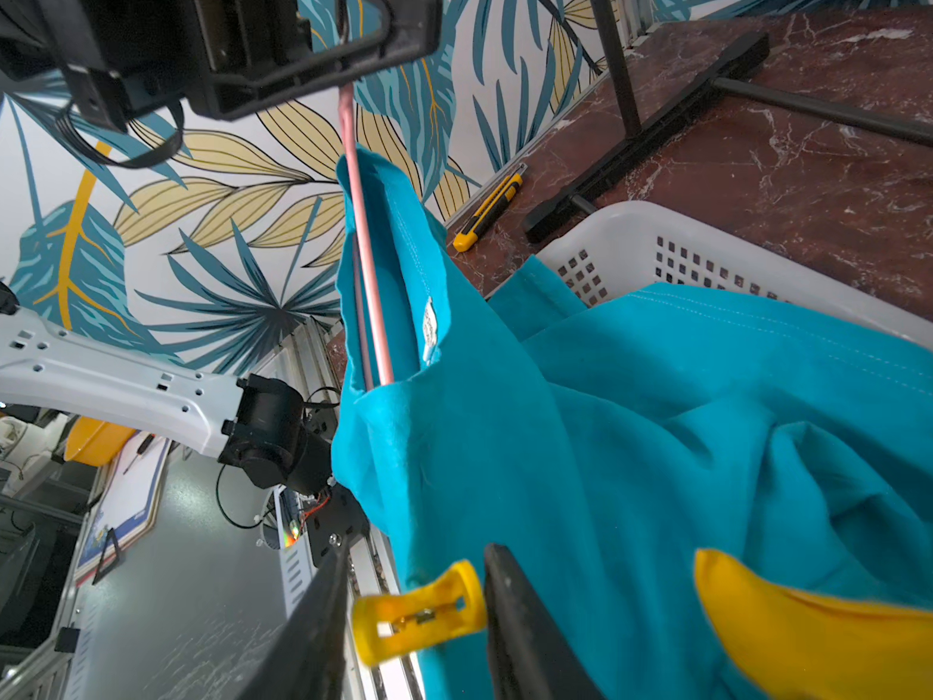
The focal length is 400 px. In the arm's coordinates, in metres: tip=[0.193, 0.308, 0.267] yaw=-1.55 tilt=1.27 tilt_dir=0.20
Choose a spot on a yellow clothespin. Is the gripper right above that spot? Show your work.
Yellow clothespin: at (418, 610)
Spot straight below the gripper: (430, 573)
Gap right in the image ~ -0.002 m
Gap up in the image ~ -0.008 m
Image right, in the arm's axes = (cos(yaw), sin(yaw)) = (cos(-1.55), sin(-1.55)) = (0.021, -1.000)
Image up, in the arm's axes = (-sin(yaw), cos(yaw)) = (1.000, 0.021)
Move = gap right * image right + gap up * image up = -0.002 * (0.021, -1.000) + (-0.008) * (1.000, 0.021) = (-0.008, 0.002) m
Target = tip + move = (0.193, 0.308) + (-0.008, 0.002) = (0.185, 0.310) m
Length of the move = sqrt((-0.008)**2 + 0.002**2) = 0.008 m
Lined up (within 0.02 m)? 0.008 < 0.02, so yes
